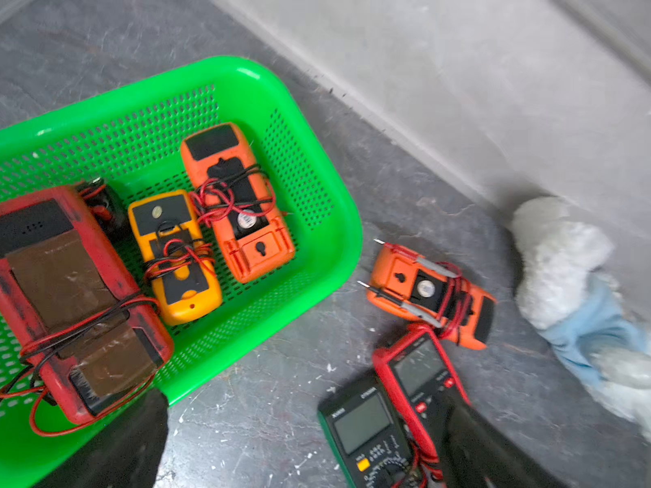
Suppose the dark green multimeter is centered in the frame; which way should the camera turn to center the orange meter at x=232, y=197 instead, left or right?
left
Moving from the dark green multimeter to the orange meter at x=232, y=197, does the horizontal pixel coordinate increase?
no
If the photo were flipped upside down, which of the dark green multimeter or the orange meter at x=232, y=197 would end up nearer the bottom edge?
the orange meter
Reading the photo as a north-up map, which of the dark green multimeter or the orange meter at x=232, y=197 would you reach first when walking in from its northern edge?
the orange meter
